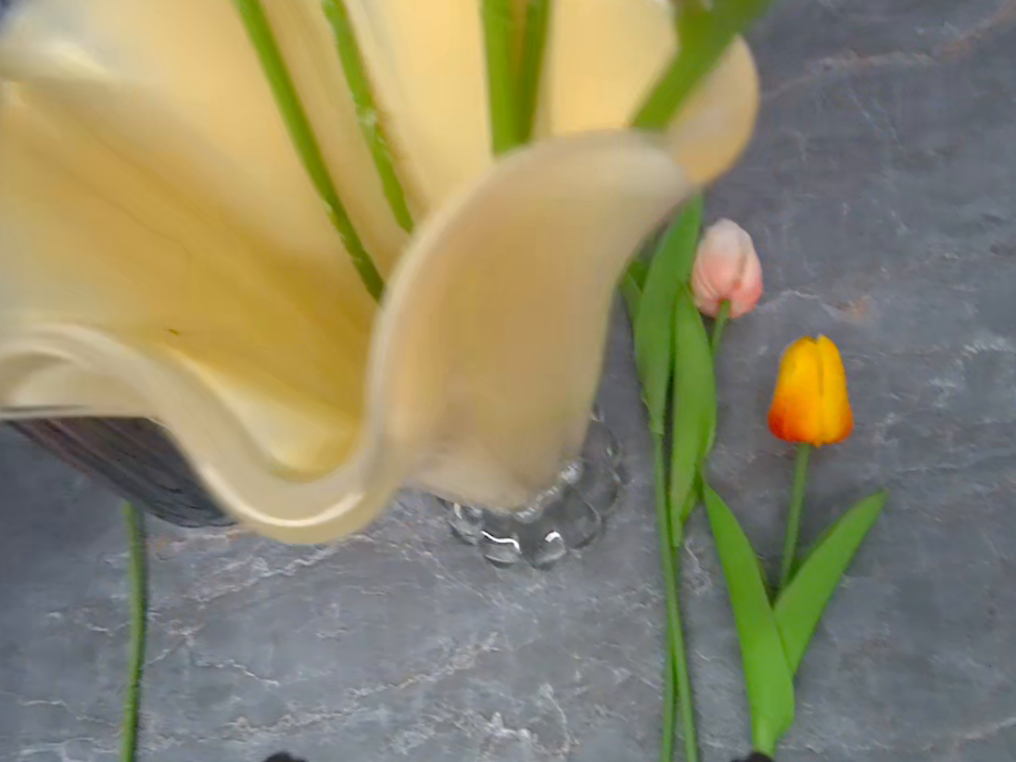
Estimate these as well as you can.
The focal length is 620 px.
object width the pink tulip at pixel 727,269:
3.2cm
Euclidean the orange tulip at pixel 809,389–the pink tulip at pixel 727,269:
6.6cm
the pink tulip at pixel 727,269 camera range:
29.2cm
